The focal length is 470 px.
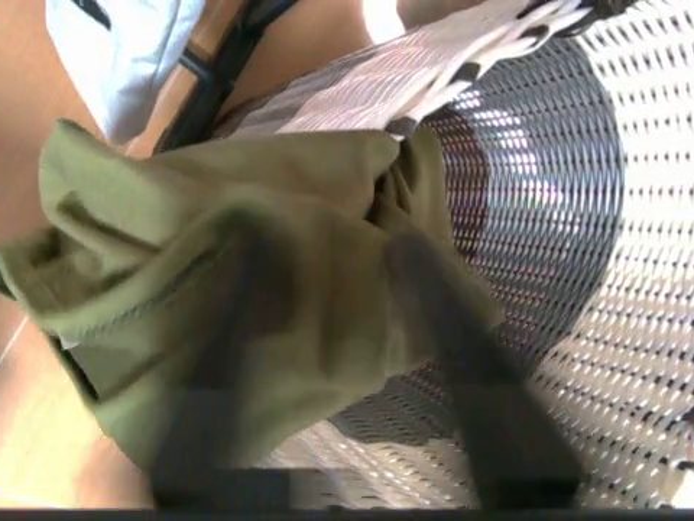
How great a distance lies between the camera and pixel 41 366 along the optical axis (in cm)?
49.8

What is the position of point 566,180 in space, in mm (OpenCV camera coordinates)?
(245, -90, 550)

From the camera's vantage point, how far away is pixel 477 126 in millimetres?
604

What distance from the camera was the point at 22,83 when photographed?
46.0 cm

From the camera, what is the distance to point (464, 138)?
2.025 ft

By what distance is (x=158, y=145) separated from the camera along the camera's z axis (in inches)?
21.35

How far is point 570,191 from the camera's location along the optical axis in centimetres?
54.2

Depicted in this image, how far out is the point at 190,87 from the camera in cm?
54.9

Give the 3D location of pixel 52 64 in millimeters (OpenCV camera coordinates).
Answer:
(-316, -211, 472)

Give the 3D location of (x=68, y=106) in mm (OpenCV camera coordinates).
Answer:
(-305, -169, 485)

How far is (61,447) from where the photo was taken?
0.520 meters

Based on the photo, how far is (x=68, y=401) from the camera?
1.709ft
